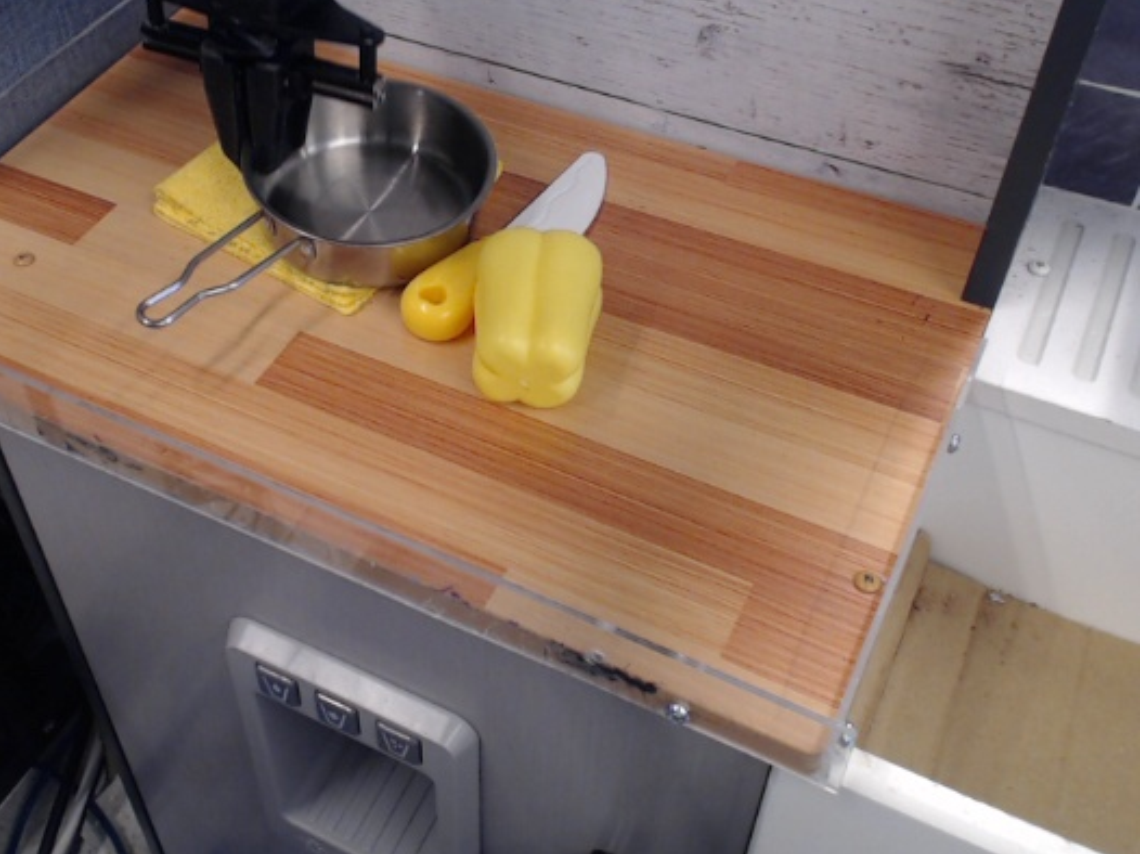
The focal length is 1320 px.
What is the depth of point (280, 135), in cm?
49.9
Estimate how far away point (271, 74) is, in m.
0.482
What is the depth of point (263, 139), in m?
0.503
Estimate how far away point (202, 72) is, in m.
0.494
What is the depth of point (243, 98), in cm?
51.0
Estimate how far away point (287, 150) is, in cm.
52.1
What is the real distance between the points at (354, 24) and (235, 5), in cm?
4.3
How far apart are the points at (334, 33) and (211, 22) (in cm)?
5.5
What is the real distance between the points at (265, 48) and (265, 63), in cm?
1.6
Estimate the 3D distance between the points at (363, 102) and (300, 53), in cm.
3.0
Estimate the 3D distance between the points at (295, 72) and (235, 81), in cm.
2.8
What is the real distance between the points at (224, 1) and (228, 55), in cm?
2.3
